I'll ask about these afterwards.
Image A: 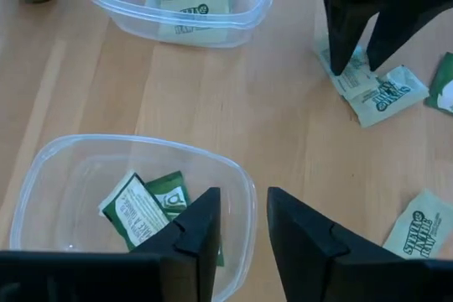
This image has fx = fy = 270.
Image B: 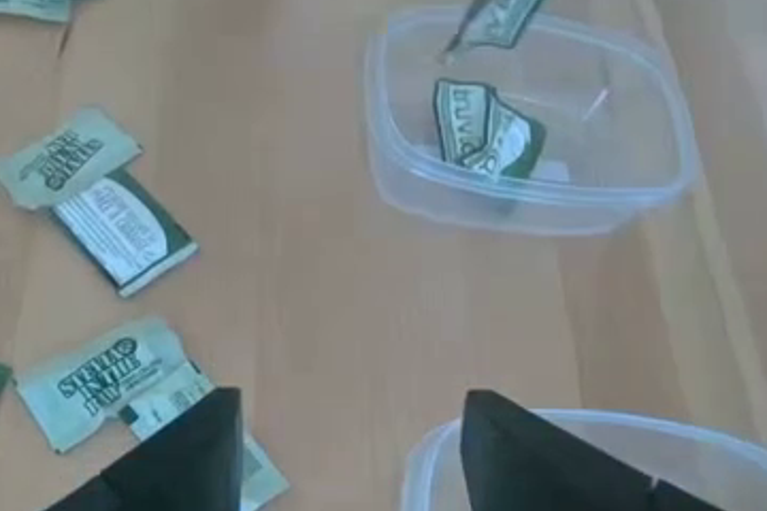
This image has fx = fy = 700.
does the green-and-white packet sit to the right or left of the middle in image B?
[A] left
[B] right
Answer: [A]
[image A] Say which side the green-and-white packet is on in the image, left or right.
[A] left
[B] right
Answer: [B]
